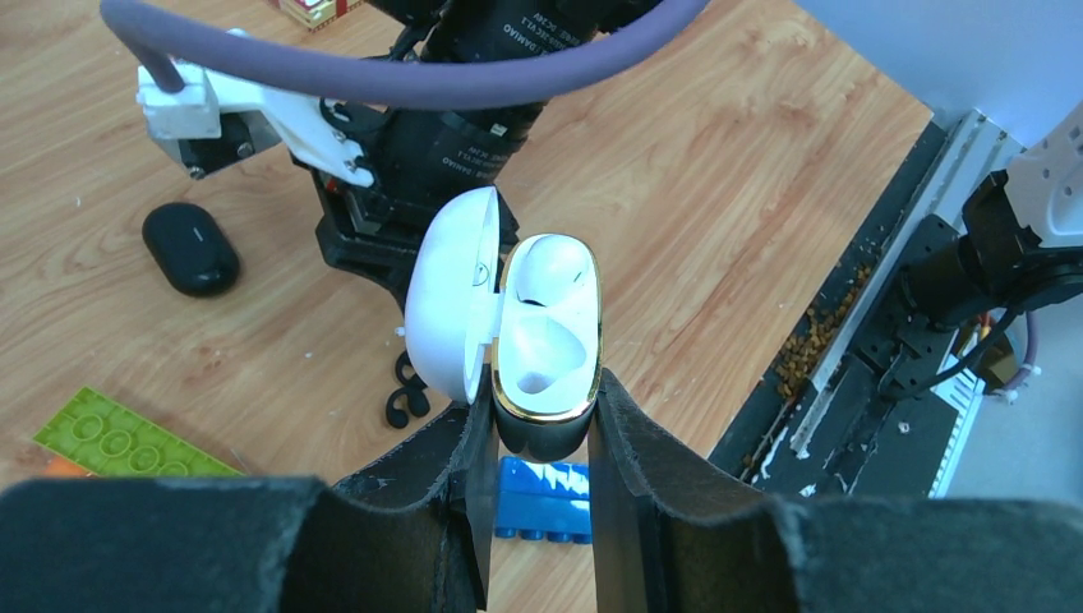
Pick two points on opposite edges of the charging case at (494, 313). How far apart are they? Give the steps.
True size ≈ 4.3 cm
Endpoints: (416, 265), (599, 379)
Size in the image = √((599 - 416)² + (379 - 265)²) = 216 px
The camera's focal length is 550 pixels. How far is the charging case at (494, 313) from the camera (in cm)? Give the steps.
Depth = focal length · true size / size in the image = 550 · 4.3 / 216 = 10.9 cm
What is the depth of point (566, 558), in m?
0.331
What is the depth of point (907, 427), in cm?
42.4
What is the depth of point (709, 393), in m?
0.400
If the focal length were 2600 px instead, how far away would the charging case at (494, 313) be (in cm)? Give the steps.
Depth = focal length · true size / size in the image = 2600 · 4.3 / 216 = 51.8 cm
